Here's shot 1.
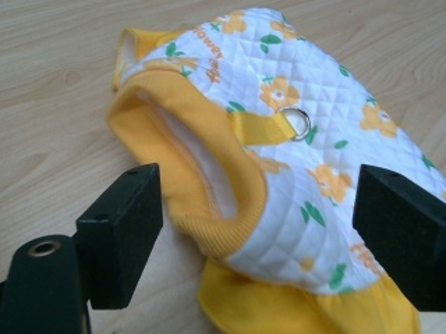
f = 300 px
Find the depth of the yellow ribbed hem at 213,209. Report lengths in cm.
about 15.5 cm
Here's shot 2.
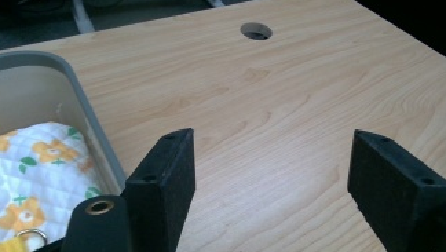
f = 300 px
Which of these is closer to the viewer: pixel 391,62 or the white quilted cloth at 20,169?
the white quilted cloth at 20,169
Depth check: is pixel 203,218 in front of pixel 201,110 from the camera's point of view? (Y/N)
Y
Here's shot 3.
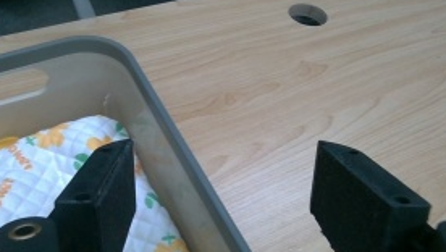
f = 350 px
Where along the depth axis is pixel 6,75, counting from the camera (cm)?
about 22.5 cm
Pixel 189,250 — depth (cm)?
about 21.4 cm
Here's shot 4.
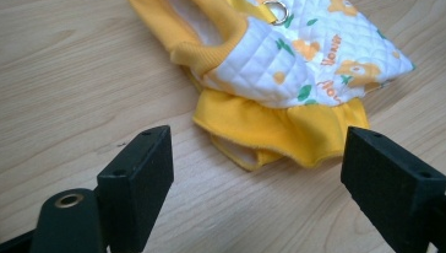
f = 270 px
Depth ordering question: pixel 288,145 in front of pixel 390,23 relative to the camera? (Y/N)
Y
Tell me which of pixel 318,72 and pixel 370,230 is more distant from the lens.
pixel 318,72
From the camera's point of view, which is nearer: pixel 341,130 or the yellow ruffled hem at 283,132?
pixel 341,130
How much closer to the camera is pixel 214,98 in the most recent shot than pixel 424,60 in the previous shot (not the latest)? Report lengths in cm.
27.5 cm
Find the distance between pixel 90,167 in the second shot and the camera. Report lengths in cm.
about 24.8 cm
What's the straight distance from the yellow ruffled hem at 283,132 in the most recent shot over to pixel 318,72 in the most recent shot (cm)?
about 5.0 cm
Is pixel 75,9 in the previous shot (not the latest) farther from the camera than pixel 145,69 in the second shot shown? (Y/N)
Y
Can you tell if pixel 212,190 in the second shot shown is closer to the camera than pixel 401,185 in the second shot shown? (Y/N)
N
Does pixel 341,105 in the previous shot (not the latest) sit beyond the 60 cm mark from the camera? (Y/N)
N
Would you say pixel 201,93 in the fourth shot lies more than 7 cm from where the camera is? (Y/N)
Y
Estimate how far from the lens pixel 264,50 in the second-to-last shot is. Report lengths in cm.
about 40.3 cm
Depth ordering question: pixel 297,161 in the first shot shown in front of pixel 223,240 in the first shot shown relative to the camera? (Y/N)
N
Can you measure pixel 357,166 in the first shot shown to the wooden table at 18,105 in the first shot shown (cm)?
about 22.4 cm
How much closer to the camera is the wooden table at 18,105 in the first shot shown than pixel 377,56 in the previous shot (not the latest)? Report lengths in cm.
21.6 cm
